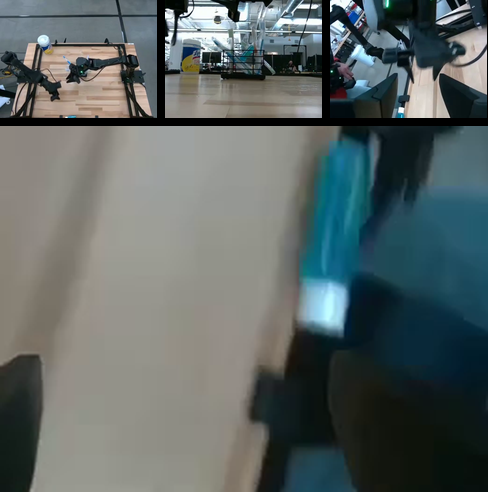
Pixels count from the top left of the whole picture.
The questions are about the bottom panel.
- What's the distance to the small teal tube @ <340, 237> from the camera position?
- about 0.316 meters
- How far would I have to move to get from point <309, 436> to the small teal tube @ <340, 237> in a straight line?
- about 0.103 meters
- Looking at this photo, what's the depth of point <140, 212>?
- about 0.244 meters
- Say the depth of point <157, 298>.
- about 0.253 meters
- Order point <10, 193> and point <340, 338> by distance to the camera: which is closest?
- point <10, 193>
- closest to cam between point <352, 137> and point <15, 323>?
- point <15, 323>
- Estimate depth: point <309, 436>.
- about 0.326 meters
